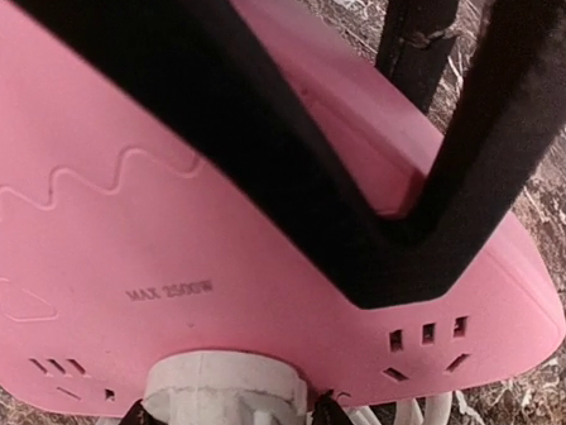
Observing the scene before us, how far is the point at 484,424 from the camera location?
24.0 centimetres

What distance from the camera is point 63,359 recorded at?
8.3cm

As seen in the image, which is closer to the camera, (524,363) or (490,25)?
(490,25)

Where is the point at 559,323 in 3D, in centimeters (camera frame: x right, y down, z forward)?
(6.0, 2.4, 7.8)

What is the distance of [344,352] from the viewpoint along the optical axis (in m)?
0.08

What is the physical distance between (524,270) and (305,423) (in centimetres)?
5.2

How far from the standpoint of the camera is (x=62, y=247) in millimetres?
62

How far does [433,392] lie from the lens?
0.09 meters

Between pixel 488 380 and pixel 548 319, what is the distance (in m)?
0.02

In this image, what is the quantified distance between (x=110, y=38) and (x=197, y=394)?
0.06 m

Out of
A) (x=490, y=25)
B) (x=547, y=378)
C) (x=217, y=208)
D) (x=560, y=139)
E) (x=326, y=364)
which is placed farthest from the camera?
(x=560, y=139)

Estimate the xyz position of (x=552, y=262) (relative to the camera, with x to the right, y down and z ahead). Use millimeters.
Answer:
(224, 42, 311)

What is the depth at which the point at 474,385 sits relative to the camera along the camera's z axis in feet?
0.29

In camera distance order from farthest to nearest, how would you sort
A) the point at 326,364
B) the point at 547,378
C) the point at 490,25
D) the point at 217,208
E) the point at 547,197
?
the point at 547,197, the point at 547,378, the point at 326,364, the point at 217,208, the point at 490,25

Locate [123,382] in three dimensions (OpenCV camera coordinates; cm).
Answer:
(-3.5, 3.8, 8.7)

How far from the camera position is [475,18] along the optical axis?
1.219ft

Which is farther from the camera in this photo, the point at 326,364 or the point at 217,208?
the point at 326,364

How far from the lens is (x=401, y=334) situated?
7.6 cm

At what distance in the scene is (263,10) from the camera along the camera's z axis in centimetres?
4.4

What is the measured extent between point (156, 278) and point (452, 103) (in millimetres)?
302

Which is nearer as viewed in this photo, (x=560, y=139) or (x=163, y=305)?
(x=163, y=305)

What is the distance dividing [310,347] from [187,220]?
3.5cm
